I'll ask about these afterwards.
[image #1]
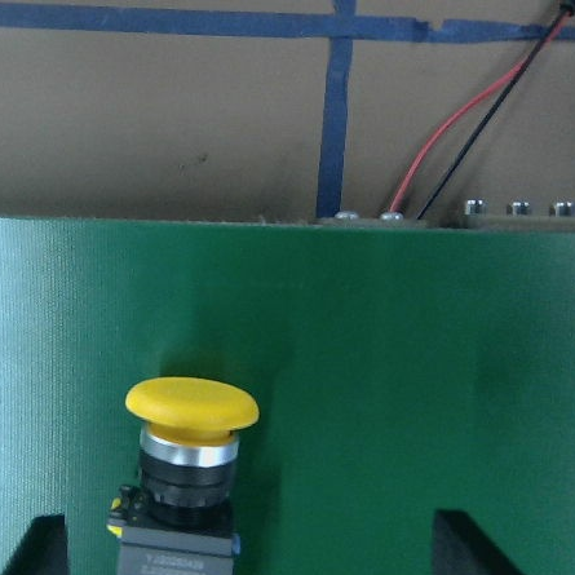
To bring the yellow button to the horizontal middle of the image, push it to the right.
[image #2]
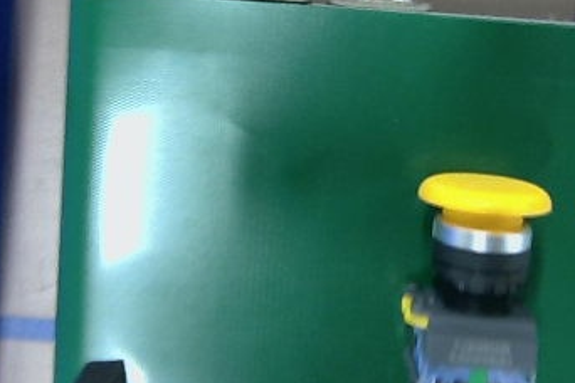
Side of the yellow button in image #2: right.
